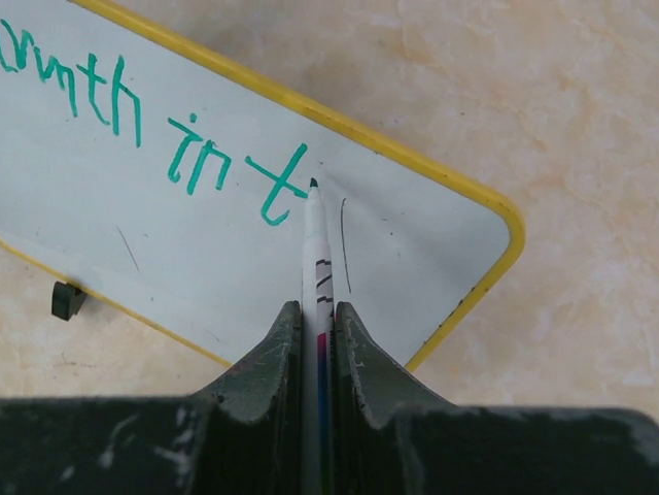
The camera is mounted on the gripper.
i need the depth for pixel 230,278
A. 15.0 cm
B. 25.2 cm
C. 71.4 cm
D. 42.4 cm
B
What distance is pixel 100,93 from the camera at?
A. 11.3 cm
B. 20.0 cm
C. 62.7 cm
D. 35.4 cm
B
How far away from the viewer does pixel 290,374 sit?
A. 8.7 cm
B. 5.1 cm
A
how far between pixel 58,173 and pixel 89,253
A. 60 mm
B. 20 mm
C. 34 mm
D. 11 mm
A
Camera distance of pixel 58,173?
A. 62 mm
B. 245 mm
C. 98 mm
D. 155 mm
B
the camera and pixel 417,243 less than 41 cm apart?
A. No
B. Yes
B
